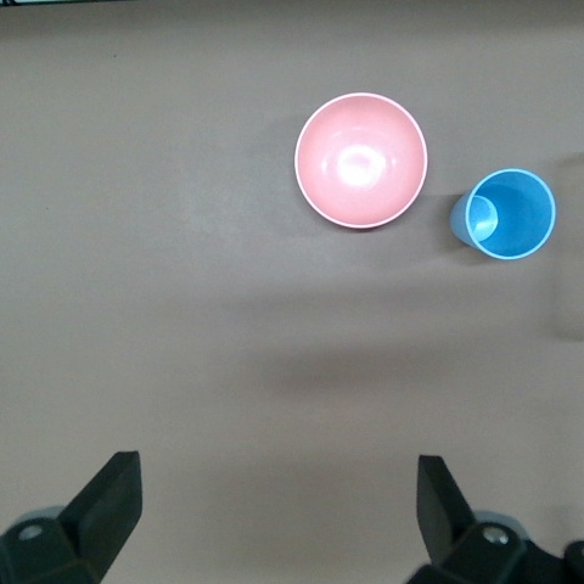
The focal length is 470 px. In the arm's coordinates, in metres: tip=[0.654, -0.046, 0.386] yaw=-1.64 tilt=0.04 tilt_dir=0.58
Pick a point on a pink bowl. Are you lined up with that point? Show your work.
Pink bowl: at (360, 159)
Where the gripper would land: (309, 315)
Error right in the picture ≈ 0.059 m
Error up in the picture ≈ 0.176 m
Picture right, in the arm's axes = (cos(yaw), sin(yaw)) = (cos(-1.64), sin(-1.64)) = (-0.069, -0.998)
Picture up, in the arm's axes = (-sin(yaw), cos(yaw)) = (0.998, -0.069)
Move = error right × picture right + error up × picture up = 0.059 × (-0.069, -0.998) + 0.176 × (0.998, -0.069) = (0.172, -0.071) m
New position = tip + move = (0.654, -0.046) + (0.172, -0.071) = (0.826, -0.117) m
Distance to move = √(0.172² + (-0.071)²) = 0.186 m
Lined up (within 0.02 m)? 0.186 ≥ 0.02, so no
